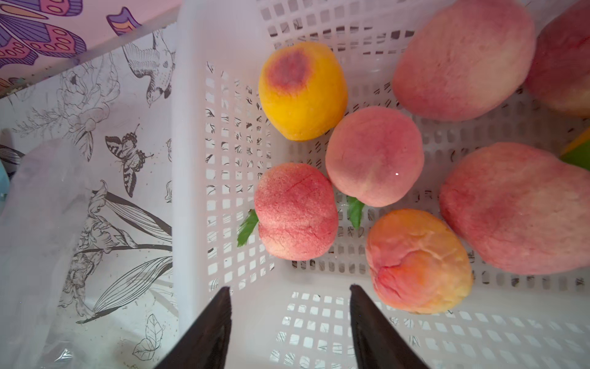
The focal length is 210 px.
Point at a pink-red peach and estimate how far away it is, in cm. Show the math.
Position in the image: (295, 212)
Opposite edges: (257, 217), (336, 206)
Size in the image = √((336 - 257)² + (217 - 206)²) = 80 px
Real size ≈ 6.0 cm
Distance from the camera = focal length · real size / size in the image = 210 · 6.0 / 80 = 15.8 cm
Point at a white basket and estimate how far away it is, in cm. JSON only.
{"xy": [191, 144], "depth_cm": 13.5}
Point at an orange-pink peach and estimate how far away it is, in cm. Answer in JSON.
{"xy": [418, 261], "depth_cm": 12.2}
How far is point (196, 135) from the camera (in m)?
0.137
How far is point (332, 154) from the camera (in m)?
0.151
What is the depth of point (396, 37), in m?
0.158
